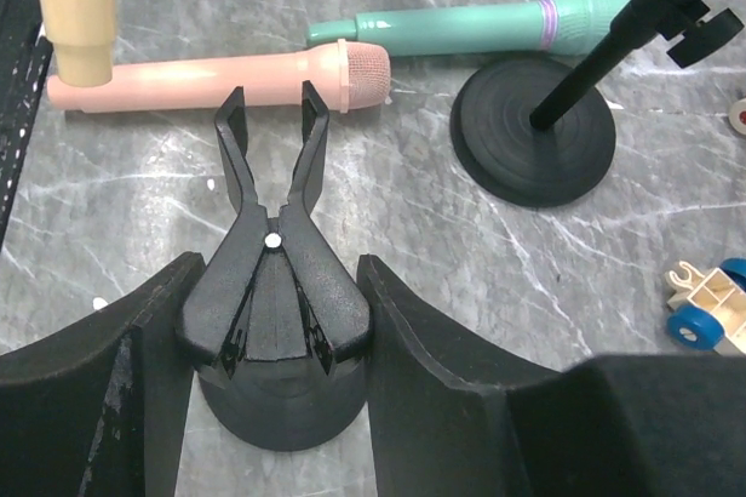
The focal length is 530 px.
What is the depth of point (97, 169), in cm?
36.6
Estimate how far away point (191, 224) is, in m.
0.354
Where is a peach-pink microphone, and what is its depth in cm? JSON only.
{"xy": [344, 67], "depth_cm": 34.2}
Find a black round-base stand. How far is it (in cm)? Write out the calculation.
Position in the image: (537, 169)
Edge pixels: (467, 80), (596, 185)
Span in the image = √((596 - 467)² + (185 - 80)²) = 166 px
Physical span ≈ 11.3 cm
Distance from the camera = focal length × physical span / span in the image = 530 × 11.3 / 166 = 36.1 cm
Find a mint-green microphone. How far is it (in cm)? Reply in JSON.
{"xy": [558, 24], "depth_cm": 36.8}
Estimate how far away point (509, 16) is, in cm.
37.1
